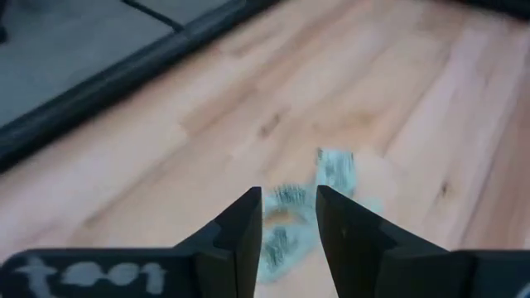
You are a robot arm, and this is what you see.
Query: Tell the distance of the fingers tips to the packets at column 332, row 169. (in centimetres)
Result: 12.4
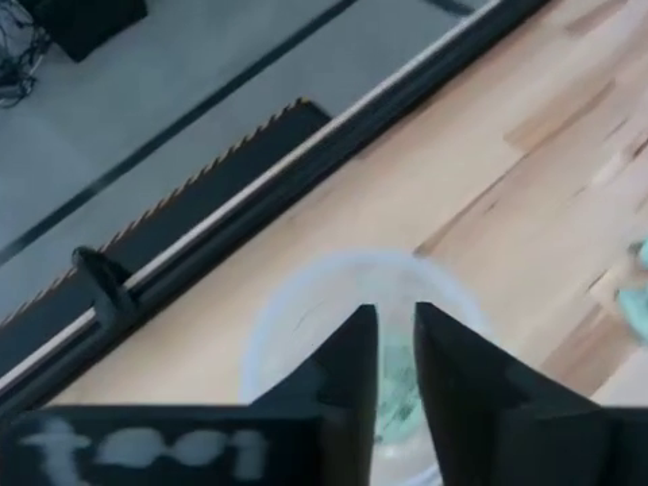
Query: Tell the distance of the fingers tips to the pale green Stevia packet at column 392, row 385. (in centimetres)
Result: 15.6
